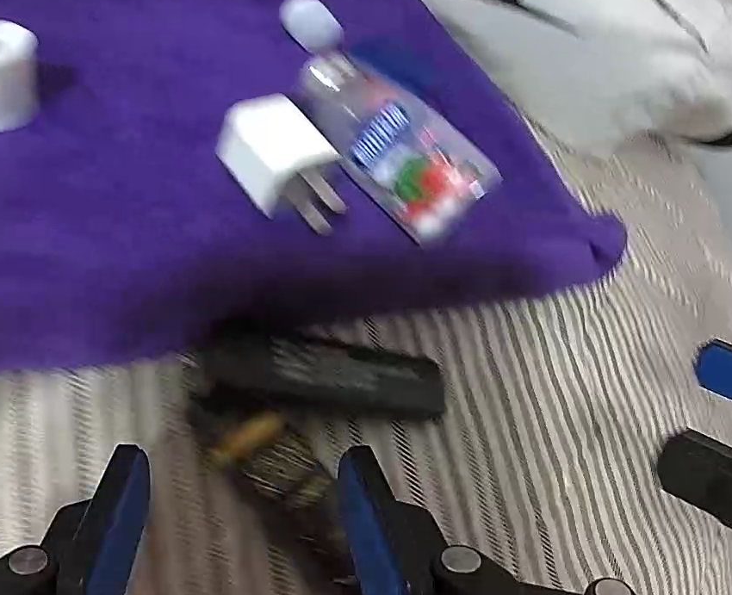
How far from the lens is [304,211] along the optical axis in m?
0.175

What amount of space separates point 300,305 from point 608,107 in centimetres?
25.5

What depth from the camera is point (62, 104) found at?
0.166 meters

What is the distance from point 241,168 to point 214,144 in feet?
0.080

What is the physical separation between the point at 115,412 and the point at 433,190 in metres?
0.127

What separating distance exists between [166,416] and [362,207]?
0.107 metres

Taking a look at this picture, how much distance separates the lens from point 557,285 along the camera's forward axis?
0.200 metres

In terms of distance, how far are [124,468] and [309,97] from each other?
0.153 metres

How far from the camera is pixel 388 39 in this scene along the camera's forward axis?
26.3 centimetres

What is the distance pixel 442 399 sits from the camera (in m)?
0.163

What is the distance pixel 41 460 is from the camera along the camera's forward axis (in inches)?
4.37

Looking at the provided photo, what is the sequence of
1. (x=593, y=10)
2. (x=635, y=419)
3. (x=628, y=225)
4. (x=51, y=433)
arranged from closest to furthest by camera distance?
1. (x=51, y=433)
2. (x=635, y=419)
3. (x=593, y=10)
4. (x=628, y=225)

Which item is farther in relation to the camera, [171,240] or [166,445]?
[171,240]

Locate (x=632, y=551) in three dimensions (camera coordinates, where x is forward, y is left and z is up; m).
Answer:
(0.179, -0.115, -0.098)

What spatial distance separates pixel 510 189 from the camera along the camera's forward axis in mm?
220

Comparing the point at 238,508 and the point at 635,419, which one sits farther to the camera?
the point at 635,419

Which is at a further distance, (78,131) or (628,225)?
(628,225)

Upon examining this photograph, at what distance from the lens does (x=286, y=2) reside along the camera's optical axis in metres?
0.252

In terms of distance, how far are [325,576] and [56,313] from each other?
95mm

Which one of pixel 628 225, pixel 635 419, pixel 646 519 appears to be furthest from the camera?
pixel 628 225

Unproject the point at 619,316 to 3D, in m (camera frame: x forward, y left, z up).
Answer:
(0.249, -0.131, -0.008)

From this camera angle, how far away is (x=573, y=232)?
19.4 cm

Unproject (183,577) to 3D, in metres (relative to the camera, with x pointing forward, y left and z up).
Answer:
(0.113, 0.043, -0.070)
